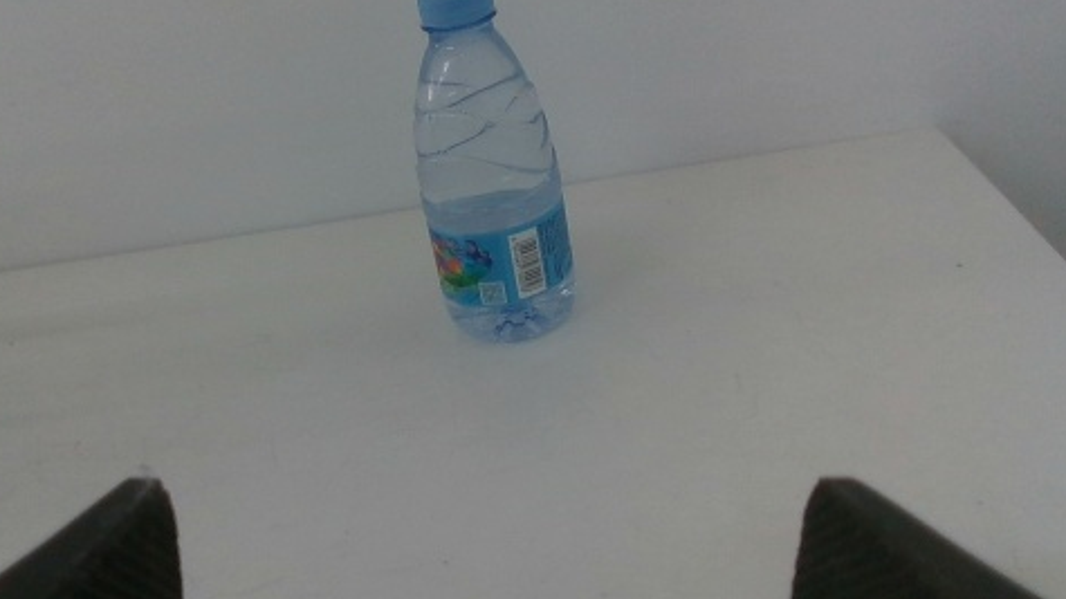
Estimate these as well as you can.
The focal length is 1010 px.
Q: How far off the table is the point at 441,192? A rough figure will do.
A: 8 cm
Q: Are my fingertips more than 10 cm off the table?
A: yes
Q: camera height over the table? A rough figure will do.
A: 25 cm
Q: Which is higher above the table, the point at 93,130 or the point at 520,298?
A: the point at 93,130
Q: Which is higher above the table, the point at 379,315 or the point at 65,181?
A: the point at 65,181
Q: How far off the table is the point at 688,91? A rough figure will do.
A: 5 cm
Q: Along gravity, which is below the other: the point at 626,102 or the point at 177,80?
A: the point at 626,102
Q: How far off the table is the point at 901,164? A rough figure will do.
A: 0 cm
